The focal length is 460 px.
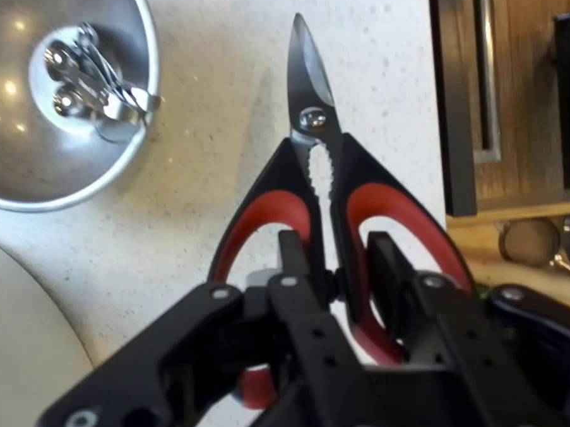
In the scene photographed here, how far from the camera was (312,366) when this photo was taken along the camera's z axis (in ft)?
0.29

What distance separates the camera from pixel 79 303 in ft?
1.29

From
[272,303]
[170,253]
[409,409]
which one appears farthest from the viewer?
[170,253]

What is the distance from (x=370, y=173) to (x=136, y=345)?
10.8cm

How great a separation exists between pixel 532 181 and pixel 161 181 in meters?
1.02

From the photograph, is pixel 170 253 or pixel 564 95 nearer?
pixel 170 253

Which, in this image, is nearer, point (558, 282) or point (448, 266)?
point (448, 266)

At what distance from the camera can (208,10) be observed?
350 mm

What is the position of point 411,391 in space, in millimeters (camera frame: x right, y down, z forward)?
(24, 34, 92)

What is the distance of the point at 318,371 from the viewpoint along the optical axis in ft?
0.28

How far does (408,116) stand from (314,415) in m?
0.31

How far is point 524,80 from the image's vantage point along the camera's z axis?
1.12 m

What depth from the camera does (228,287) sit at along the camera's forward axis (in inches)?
4.70

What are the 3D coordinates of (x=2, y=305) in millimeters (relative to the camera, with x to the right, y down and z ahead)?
(-214, 70, 335)

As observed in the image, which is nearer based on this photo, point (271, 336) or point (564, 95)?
point (271, 336)

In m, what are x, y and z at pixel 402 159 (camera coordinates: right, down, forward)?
(0.088, -0.041, 0.357)

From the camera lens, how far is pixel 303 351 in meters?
0.09

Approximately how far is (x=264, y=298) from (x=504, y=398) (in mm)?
64

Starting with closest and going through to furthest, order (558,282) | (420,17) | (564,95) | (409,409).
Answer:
(409,409)
(420,17)
(558,282)
(564,95)

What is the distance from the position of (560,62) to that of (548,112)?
11.4 centimetres

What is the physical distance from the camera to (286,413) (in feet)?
0.28

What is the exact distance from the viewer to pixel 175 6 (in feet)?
1.15

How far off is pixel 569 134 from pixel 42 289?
1113 mm
